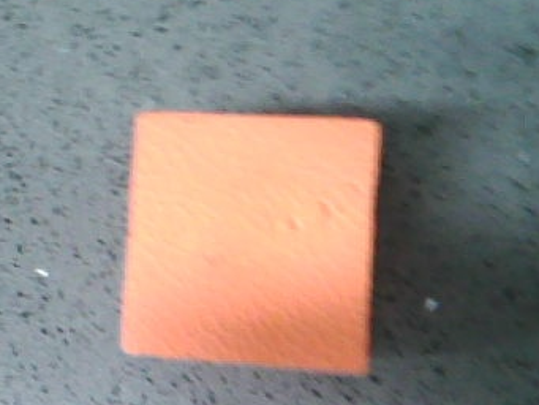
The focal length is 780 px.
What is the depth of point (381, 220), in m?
0.24
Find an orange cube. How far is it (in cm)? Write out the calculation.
Location: (250, 238)
Opposite edges: (244, 363), (257, 116)
Span in pixels = sqrt((257 - 244)**2 + (363 - 116)**2) = 247 px
Real span ~ 6.1 cm
Depth = focal length * real span / span in pixels = 780 * 6.1 / 247 = 19.3 cm
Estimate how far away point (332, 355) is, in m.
0.19
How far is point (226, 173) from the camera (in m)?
0.19
